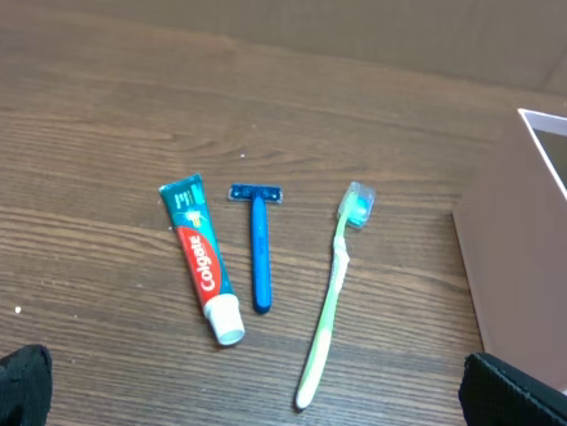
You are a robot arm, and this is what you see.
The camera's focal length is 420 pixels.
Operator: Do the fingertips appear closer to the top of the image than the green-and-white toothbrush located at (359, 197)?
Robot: No.
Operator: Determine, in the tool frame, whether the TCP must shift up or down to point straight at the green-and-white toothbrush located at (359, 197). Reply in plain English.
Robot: In gripper coordinates, the vertical direction toward the green-and-white toothbrush located at (359, 197) is down.
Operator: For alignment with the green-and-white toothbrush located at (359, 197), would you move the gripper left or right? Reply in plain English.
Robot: The lateral correction needed for the green-and-white toothbrush located at (359, 197) is to the right.
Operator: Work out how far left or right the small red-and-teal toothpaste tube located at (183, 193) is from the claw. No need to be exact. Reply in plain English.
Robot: The TCP must translate sideways to align with the small red-and-teal toothpaste tube located at (183, 193), by 6 cm to the left.
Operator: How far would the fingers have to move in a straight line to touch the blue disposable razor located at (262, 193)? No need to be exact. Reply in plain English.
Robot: The blue disposable razor located at (262, 193) lies roughly 24 cm from the fingertips.
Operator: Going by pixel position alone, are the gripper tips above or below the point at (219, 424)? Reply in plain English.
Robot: The gripper tips appear above the point at (219, 424) in the picture.
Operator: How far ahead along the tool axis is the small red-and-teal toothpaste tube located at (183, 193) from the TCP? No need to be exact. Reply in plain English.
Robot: Looking down the gripper's axis, the fingertips are behind the small red-and-teal toothpaste tube located at (183, 193) by 22 cm.
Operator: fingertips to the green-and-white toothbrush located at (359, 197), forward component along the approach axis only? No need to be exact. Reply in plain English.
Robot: Along where the gripper points, the separation between its tips and the green-and-white toothbrush located at (359, 197) is 25 cm.
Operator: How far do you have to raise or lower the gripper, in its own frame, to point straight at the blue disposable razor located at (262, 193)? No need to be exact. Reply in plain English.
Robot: For the arm to point straight at the blue disposable razor located at (262, 193), its up/down shift in the gripper's frame is 6 cm down.
